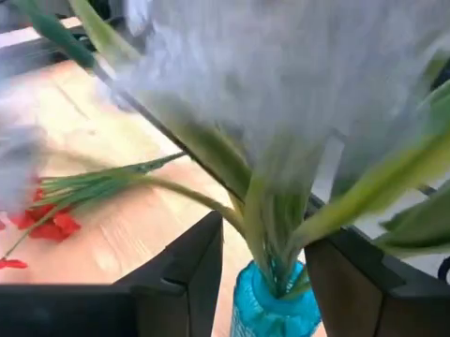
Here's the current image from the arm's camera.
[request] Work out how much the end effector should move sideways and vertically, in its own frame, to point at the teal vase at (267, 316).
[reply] The gripper should go 0.7 centimeters right and 7.6 centimeters down.
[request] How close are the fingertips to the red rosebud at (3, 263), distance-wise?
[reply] The gap is 29.3 centimeters.
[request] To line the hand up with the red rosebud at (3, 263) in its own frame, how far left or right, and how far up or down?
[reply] It's 22.9 centimeters left and 12.5 centimeters down.
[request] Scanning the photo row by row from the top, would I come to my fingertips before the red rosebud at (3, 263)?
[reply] Yes.
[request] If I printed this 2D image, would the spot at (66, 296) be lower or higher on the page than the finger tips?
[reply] In the 2D image, the spot at (66, 296) appears lower than the finger tips.
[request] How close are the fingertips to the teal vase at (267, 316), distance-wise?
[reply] The gap is 8.2 centimeters.
